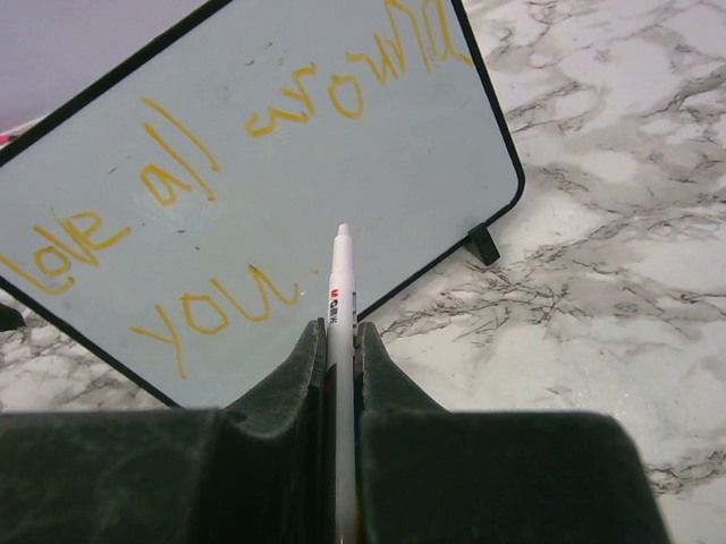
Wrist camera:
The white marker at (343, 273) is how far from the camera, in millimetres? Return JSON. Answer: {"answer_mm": 163}
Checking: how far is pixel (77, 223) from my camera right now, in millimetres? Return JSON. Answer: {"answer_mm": 234}
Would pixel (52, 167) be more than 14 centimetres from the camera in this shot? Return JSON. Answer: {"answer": true}
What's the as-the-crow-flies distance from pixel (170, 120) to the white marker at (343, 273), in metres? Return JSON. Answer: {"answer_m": 0.138}
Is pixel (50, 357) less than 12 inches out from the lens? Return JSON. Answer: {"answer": false}
